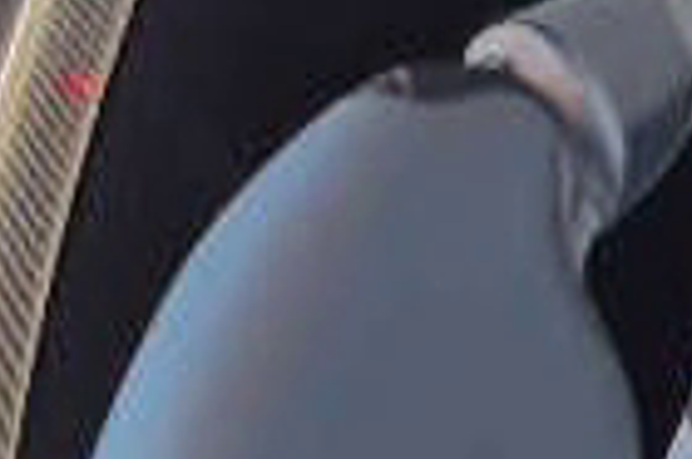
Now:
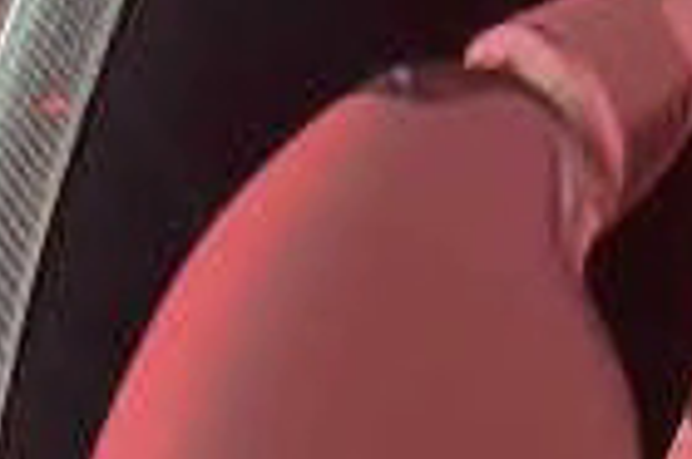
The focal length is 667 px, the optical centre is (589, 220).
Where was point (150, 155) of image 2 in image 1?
[171, 134]
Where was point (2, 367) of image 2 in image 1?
[26, 352]
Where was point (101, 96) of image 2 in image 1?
[120, 79]
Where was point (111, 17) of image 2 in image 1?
out of view
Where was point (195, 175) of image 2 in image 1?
[216, 152]
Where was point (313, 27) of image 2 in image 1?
[334, 0]
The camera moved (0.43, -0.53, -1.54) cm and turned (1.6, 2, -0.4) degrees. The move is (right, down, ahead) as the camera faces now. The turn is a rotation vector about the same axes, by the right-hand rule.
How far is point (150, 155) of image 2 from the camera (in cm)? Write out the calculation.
Same point in image 1: (171, 134)
Lens distortion: too large to triangulate
Depth by eye ≈ 102.2 cm
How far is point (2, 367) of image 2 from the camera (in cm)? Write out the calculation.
Same point in image 1: (26, 352)
Lens distortion: too large to triangulate
Depth by eye ≈ 102.8 cm
